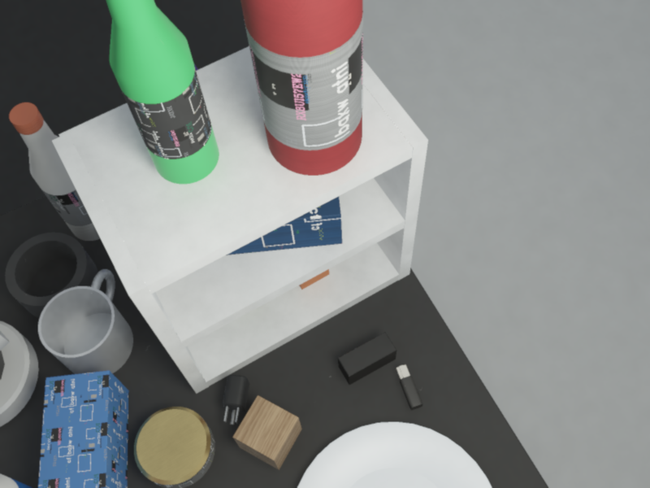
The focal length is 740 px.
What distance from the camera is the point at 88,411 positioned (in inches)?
31.12

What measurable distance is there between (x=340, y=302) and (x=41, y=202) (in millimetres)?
434

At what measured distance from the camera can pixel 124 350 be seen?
2.895 feet

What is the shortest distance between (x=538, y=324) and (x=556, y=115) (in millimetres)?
665

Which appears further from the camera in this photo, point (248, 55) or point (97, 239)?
point (97, 239)

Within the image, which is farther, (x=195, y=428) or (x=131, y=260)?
(x=195, y=428)

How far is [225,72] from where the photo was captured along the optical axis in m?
0.73

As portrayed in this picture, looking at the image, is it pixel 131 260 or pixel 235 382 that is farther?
pixel 235 382

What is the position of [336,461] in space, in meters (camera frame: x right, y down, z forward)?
(0.013, 0.240, 0.820)

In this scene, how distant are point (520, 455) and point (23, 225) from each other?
0.69 meters

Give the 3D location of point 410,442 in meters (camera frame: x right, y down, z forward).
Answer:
(0.095, 0.220, 0.826)

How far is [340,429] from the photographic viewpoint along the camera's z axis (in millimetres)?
848

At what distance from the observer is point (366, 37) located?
233.8 centimetres

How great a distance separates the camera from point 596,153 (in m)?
2.10

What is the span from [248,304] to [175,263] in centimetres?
14.4

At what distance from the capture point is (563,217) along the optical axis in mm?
2013

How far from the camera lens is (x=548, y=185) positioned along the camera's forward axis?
81.12 inches
